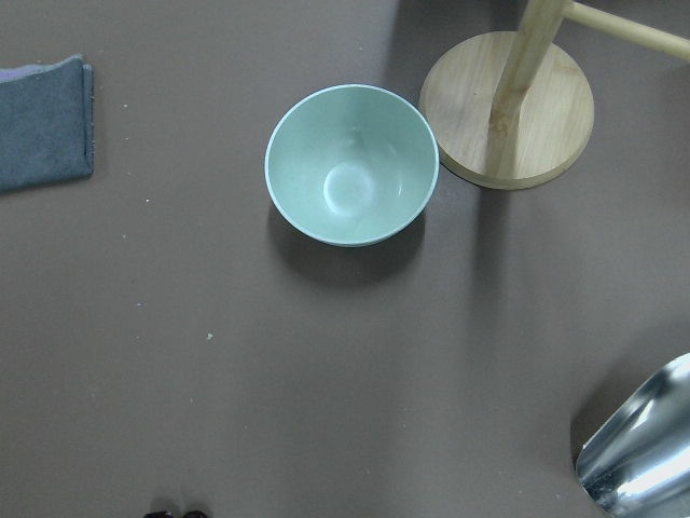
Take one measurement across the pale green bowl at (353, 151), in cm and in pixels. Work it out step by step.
True span: about 13.1 cm
Opposite edges: (265, 165), (438, 165)
Apparent span = 438 - 265 = 173 px
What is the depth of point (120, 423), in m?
0.398
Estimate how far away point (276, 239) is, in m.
0.428
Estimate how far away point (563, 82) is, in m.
0.434
